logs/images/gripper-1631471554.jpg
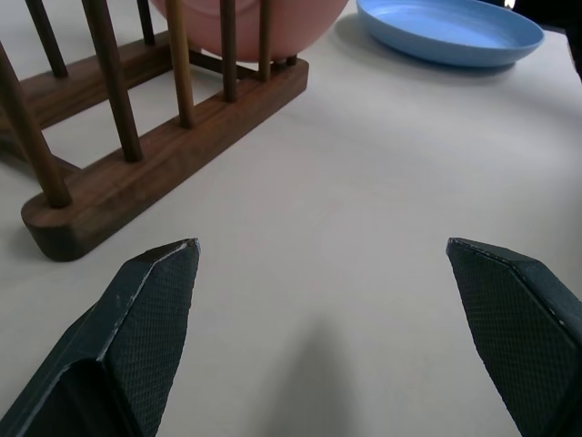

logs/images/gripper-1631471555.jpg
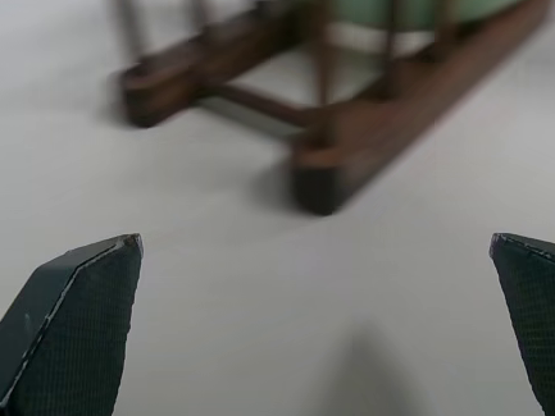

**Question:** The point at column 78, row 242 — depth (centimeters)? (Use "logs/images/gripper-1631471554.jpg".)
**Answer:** 14.4

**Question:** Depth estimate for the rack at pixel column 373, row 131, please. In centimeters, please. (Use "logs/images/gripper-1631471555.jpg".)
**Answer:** 16.9

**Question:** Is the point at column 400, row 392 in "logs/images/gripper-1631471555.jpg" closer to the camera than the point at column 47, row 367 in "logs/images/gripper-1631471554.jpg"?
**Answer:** Nope

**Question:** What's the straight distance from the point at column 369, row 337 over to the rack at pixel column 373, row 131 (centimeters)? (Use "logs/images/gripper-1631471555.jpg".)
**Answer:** 7.0

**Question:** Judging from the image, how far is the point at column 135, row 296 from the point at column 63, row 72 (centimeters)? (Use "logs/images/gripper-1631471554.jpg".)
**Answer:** 22.4

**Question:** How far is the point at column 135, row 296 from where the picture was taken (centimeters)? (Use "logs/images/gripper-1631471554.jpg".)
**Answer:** 6.5

